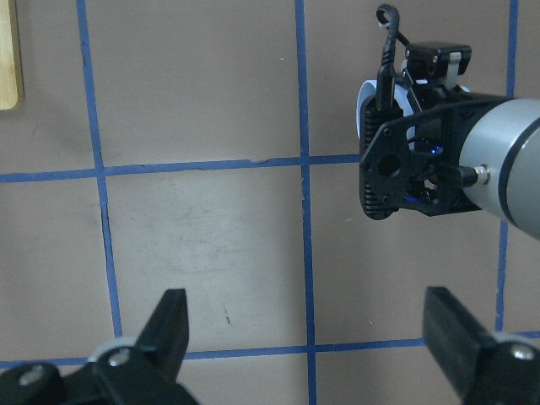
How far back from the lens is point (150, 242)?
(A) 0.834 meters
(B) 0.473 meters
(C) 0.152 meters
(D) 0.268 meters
B
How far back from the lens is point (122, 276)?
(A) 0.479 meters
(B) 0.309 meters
A
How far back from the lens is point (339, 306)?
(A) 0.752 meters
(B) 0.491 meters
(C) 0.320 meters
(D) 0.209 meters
B
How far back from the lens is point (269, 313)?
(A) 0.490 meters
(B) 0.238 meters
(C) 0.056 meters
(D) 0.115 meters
A
